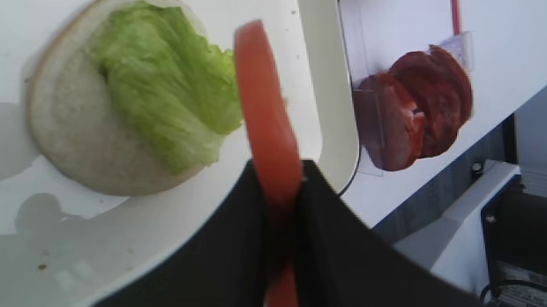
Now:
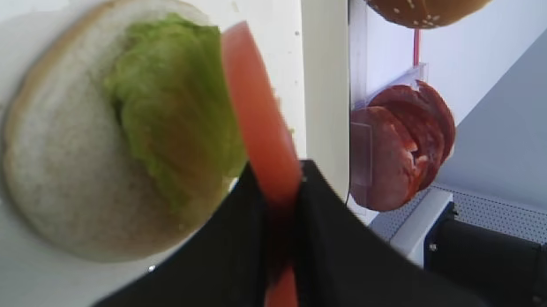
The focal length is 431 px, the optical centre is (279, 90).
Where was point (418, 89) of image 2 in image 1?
[430, 53]
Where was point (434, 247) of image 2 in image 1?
[492, 219]
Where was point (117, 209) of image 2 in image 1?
[118, 154]
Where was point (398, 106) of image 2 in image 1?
[410, 71]
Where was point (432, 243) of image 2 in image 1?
[490, 215]
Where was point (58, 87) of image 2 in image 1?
[59, 61]
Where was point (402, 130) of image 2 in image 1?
[402, 91]
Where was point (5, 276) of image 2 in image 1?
[42, 202]
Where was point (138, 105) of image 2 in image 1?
[121, 72]
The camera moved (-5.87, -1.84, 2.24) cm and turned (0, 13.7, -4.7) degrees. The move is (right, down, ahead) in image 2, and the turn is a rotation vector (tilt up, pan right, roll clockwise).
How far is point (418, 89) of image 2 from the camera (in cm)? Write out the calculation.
In image 1: (430, 53)
Lens distortion: small
Without the rotation = (430, 53) rotated by (0, -13.7, 4.7) degrees = (324, 63)
Parallax in x = 324 - 418 = -94 px
Pixels from centre = 324 - 279 = 45 px
Depth = (focal length × move right - pixels from centre × move ahead) / parallax = (431 × (-5.87) - 45 × 2.24) / (-94) = (-2529.97 - 100.8) / (-94) = -2630.77 / (-94) = 28.0 cm
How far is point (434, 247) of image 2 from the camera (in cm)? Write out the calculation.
In image 1: (492, 219)
Lens distortion: small
Without the rotation = (492, 219) rotated by (0, -13.7, 4.7) degrees = (365, 220)
Parallax in x = 365 - 434 = -69 px
Pixels from centre = 365 - 279 = 86 px
Depth = (focal length × move right - pixels from centre × move ahead) / parallax = (431 × (-5.87) - 86 × 2.24) / (-69) = (-2529.97 - 192.64) / (-69) = -2722.61 / (-69) = 39.5 cm
